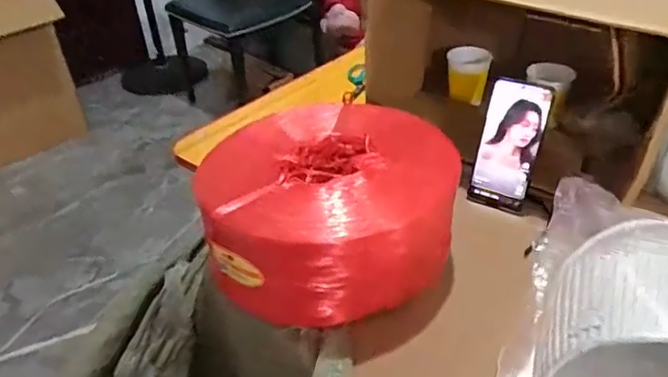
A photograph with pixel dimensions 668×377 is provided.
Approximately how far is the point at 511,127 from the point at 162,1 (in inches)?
90.95

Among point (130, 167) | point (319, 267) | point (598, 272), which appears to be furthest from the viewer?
point (130, 167)

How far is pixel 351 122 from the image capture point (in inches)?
26.28

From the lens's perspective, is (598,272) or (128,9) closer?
(598,272)

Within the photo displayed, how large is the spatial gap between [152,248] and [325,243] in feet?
4.630

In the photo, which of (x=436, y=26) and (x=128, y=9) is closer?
(x=436, y=26)

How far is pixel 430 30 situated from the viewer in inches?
37.86

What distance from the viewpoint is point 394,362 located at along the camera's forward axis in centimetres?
75.4

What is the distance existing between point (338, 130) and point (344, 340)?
0.249 meters

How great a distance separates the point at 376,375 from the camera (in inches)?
29.34

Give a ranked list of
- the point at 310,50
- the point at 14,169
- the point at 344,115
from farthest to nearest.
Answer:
the point at 310,50 > the point at 14,169 > the point at 344,115

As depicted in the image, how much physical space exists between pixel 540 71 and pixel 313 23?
69.97 inches

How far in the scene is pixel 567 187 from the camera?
455mm

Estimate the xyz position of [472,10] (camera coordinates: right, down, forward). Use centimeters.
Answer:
(23.8, -30.6, 96.2)

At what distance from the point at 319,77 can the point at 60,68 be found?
1455 millimetres

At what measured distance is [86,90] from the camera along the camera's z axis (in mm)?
2475

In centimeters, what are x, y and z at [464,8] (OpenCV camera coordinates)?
(22.3, -30.8, 96.1)

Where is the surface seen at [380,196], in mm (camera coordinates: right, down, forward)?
(48, 8, 570)

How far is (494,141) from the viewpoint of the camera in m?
0.731

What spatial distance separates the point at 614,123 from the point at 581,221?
1.425ft

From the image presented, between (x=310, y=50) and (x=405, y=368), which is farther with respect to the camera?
(x=310, y=50)

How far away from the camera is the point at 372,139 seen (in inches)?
25.38

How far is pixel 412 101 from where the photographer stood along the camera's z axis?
100.2cm
